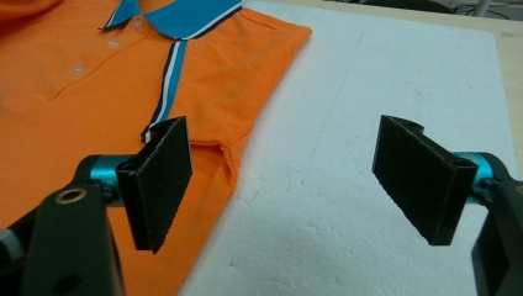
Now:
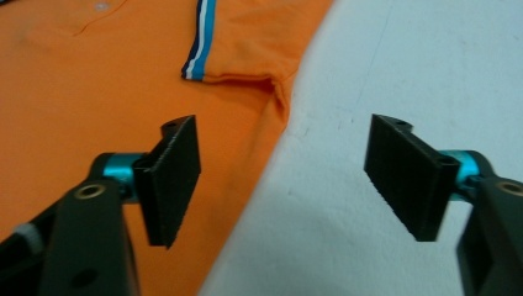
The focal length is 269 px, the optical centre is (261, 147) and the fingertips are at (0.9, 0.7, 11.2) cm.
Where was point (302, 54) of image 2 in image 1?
[256, 116]
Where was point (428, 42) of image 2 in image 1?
[384, 94]
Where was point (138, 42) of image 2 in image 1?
[107, 105]
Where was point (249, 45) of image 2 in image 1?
[207, 106]
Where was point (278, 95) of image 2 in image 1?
[226, 161]
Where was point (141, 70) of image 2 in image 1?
[105, 135]
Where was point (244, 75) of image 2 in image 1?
[197, 141]
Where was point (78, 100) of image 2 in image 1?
[41, 167]
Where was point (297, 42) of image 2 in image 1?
[252, 103]
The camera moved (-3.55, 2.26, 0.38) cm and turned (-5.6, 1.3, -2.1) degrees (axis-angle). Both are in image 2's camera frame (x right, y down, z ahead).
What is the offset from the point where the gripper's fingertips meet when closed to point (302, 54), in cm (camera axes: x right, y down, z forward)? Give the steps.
Same point in image 1: (256, 116)
Lens distortion: small
With the camera's turn undone = (256, 116) rotated by (5.6, -1.3, 2.1) degrees = (251, 89)
Parallax in x = 251 − 302 = -51 px
Pixels from centre = 251 − 261 = -10 px
Depth = (focal length × move right − pixels from centre × move ahead) / parallax = (269 × (-3.55) − (-10) × 0.38) / (-51) = (-954.95 − (-3.8)) / (-51) = -951.15 / (-51) = 18.6 cm
Right of the camera = (x − centre x) × depth / focal length = (302 − 261) × 18.6 / 269 = 2.8 cm
Down from the camera = (y − centre y) × depth / focal length = (54 − 147) × 18.6 / 269 = -6.4 cm
From the fingertips = (right, down, depth) − fingertips = (2.8, -6.4, 18.6) − (0.9, 0.7, 11.2) = (1.9, -7.1, 7.4) cm
Between the fingers? no
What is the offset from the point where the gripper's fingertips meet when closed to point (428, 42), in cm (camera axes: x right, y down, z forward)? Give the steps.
Same point in image 1: (384, 94)
Lens distortion: small
With the camera's turn undone = (384, 94) rotated by (5.6, -1.3, 2.1) degrees = (382, 71)
Parallax in x = 382 − 428 = -46 px
Pixels from centre = 382 − 261 = 121 px
Depth = (focal length × move right − pixels from centre × move ahead) / parallax = (269 × (-3.55) − 121 × 0.38) / (-46) = (-954.95 − 45.98) / (-46) = -1000.93 / (-46) = 21.8 cm
Right of the camera ≈ 13.8 cm
Down from the camera ≈ -8.6 cm
From the fingertips = (right, down, depth) − fingertips = (13.8, -8.6, 21.8) − (0.9, 0.7, 11.2) = (12.9, -9.3, 10.6) cm
Between the fingers? no
